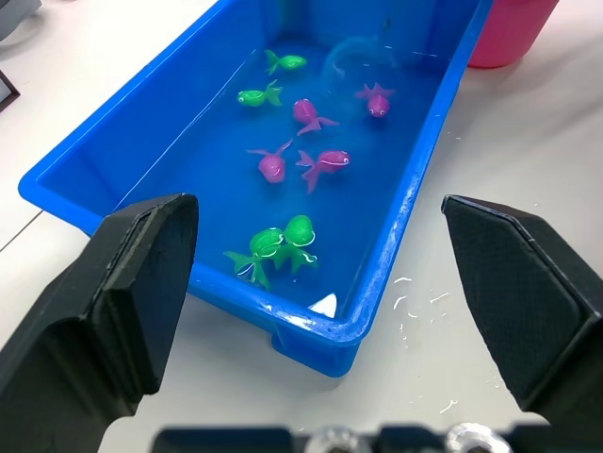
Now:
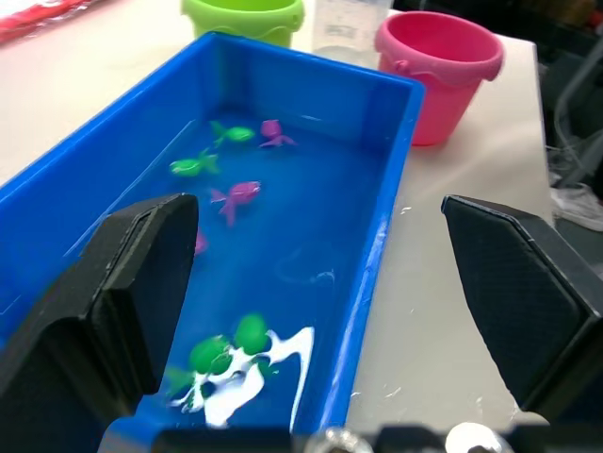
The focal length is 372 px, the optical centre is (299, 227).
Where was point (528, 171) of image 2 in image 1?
out of view
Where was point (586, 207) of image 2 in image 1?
out of view
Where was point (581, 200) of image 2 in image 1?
out of view
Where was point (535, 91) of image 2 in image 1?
out of view
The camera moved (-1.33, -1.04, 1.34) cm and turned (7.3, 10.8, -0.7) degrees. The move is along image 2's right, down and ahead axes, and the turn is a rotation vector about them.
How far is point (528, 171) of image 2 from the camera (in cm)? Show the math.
Same point in image 1: out of view, so can't triangulate
Depth by eye ≈ 36.1 cm
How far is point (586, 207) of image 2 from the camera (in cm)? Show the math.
Same point in image 1: out of view, so can't triangulate
Depth by eye ≈ 124.5 cm
